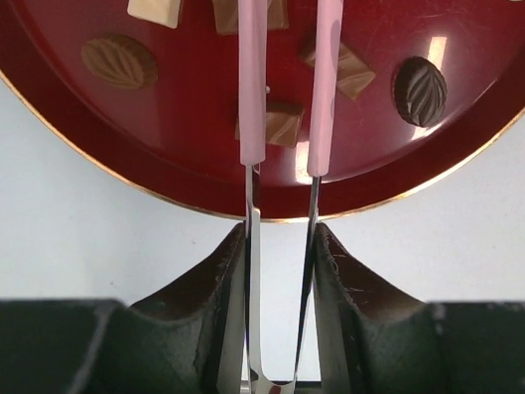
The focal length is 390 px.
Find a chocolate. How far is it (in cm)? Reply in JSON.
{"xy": [420, 83], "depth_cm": 19.5}
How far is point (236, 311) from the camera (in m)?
0.097
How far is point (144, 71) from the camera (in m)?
0.192
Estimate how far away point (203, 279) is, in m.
0.089
